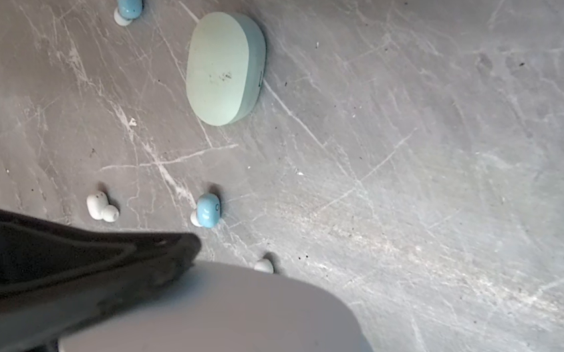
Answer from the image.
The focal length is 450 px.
1. how far away is the surface at (521, 212) from the camera in this shot
Around 21.4 centimeters.
2. how far away is the surface at (79, 51) from the camera in this shot
Around 33.2 centimeters.
3. how far away is the surface at (168, 240) from the camera in this shot
Around 9.6 centimeters.
4. how far away is the surface at (349, 19) from the camera in this shot
Around 22.9 centimeters.
5. how far away is the surface at (458, 346) from the camera in this shot
Around 24.6 centimeters.
6. how far away is the surface at (388, 264) from the camera in this shot
Around 25.4 centimeters.
7. Estimate the distance from the camera to the surface at (486, 278).
Around 23.0 centimeters.
